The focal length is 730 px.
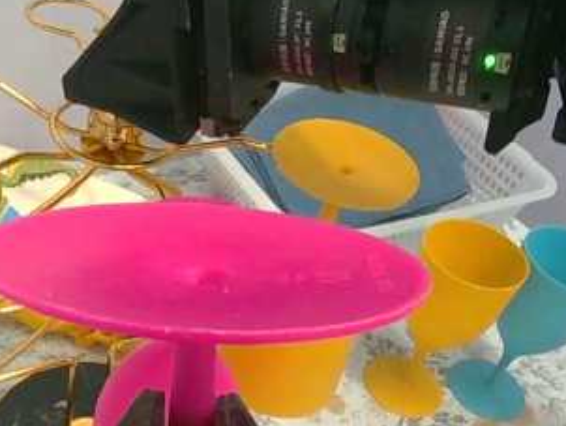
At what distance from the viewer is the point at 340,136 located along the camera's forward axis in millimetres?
391

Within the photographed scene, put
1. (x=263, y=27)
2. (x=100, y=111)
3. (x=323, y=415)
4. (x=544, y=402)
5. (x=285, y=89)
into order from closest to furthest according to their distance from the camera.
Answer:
(x=263, y=27)
(x=100, y=111)
(x=323, y=415)
(x=544, y=402)
(x=285, y=89)

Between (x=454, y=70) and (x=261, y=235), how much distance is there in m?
0.157

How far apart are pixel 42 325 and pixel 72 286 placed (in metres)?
0.547

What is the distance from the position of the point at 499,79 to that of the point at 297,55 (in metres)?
0.074

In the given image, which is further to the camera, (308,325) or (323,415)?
(323,415)

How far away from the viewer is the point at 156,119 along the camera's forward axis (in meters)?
0.336

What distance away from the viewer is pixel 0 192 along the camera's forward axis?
0.634 metres

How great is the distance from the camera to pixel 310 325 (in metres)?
0.105

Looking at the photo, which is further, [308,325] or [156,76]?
[156,76]

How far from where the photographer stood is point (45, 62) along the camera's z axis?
0.753m

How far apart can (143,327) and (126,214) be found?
42mm

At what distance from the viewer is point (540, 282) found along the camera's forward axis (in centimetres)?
58.3

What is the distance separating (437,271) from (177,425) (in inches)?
18.04

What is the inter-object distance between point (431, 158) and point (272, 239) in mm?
740

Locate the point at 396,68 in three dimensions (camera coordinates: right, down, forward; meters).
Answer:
(0.040, -0.051, 0.279)

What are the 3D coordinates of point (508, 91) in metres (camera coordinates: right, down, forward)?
(0.077, -0.041, 0.270)

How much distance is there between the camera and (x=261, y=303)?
0.112 m

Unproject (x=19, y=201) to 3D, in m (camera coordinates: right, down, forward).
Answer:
(-0.251, -0.012, 0.679)

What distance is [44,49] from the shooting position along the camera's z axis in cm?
74.3

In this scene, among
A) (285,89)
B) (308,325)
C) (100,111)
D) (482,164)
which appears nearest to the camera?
(308,325)

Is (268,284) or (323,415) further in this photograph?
(323,415)

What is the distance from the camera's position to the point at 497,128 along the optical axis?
288mm
